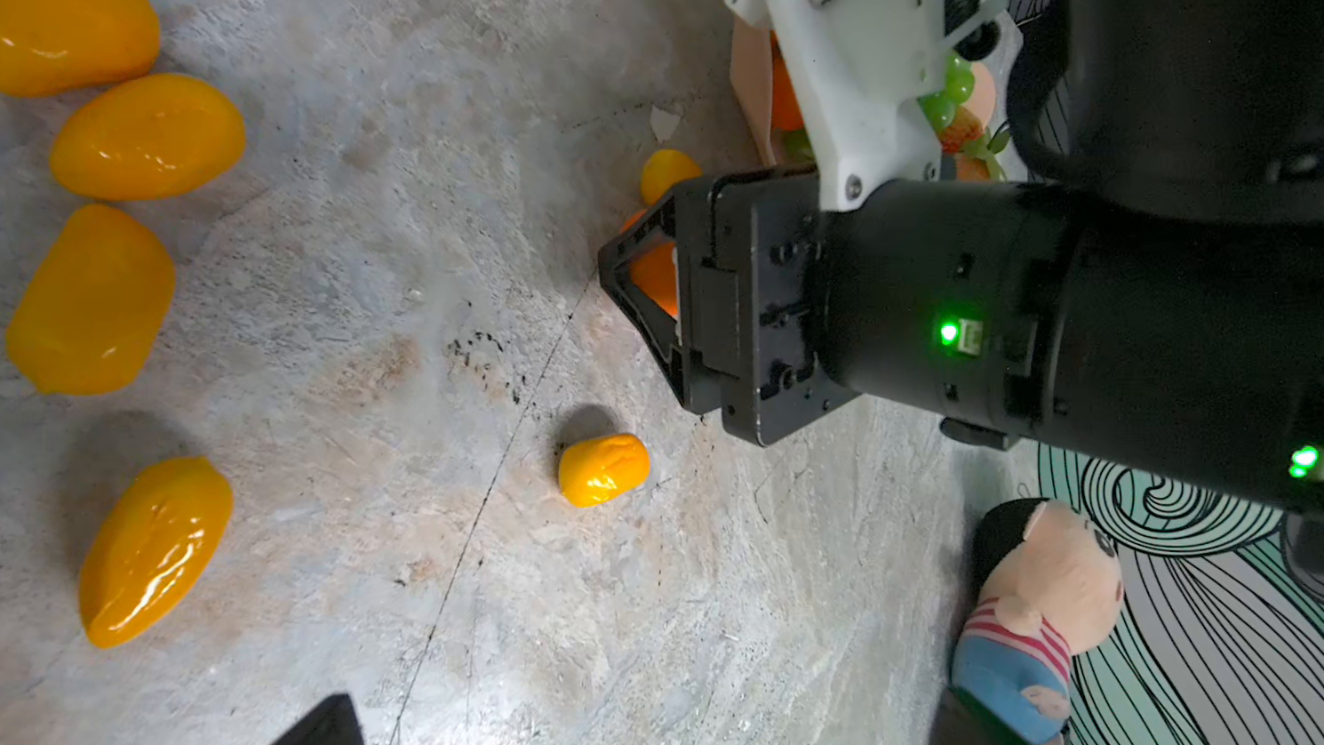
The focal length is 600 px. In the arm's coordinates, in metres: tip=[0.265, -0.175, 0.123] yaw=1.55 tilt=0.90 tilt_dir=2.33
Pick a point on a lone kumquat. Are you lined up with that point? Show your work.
Lone kumquat: pixel (604, 469)
Going straight down, the gripper lands at: (381, 593)
Gap right in the picture ≈ 0.069 m
Gap up in the picture ≈ 0.033 m
Picture right, in the arm's axes = (cos(yaw), sin(yaw)) = (cos(1.55), sin(1.55)) = (0.021, 1.000)
Picture up, in the arm's axes = (-sin(yaw), cos(yaw)) = (-1.000, 0.021)
Move = gap right × picture right + gap up × picture up = 0.069 × (0.021, 1.000) + 0.033 × (-1.000, 0.021) = (-0.032, 0.070) m
Target = tip + move = (0.265, -0.175) + (-0.032, 0.070) = (0.233, -0.105) m
Distance to move = √((-0.032)² + 0.070²) = 0.077 m
Lined up (within 0.02 m)? 0.077 ≥ 0.02, so no
